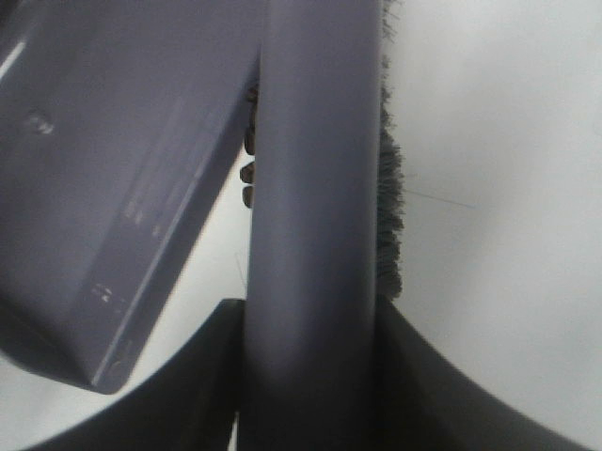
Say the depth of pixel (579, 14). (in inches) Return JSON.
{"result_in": 7.3}
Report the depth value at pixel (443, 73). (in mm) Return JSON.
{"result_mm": 185}
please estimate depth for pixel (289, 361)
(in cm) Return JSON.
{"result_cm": 9.4}
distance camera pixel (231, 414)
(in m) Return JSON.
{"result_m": 0.102}
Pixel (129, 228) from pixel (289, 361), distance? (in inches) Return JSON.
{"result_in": 4.4}
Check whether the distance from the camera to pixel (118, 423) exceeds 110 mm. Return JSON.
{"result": false}
